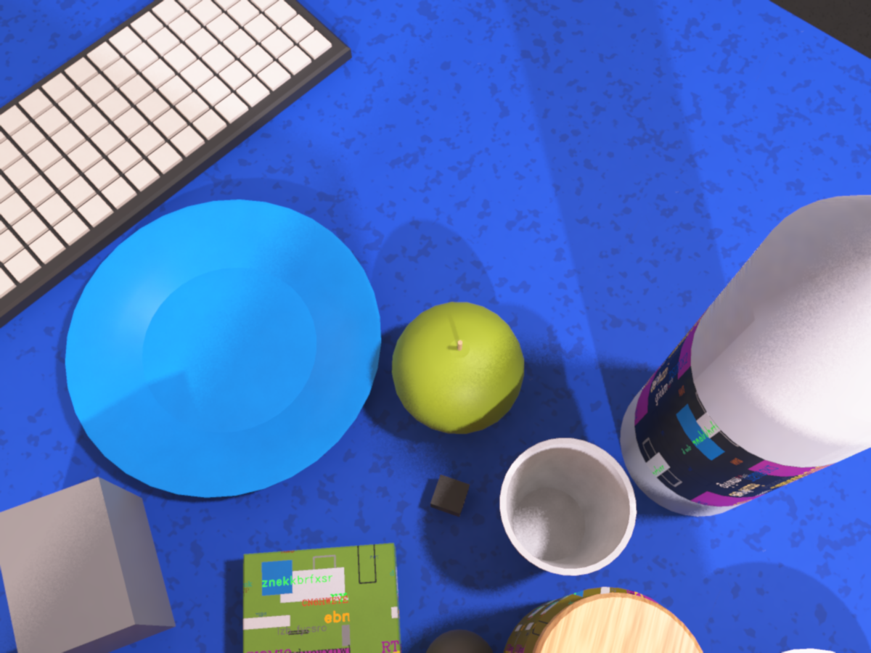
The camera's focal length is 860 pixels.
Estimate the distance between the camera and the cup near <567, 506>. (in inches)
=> 20.1 inches
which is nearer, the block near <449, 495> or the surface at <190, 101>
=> the block near <449, 495>
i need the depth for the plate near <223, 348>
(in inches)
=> 21.4 inches
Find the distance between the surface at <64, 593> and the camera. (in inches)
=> 16.9 inches
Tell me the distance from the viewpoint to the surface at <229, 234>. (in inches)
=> 22.1 inches
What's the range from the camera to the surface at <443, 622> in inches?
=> 19.4 inches
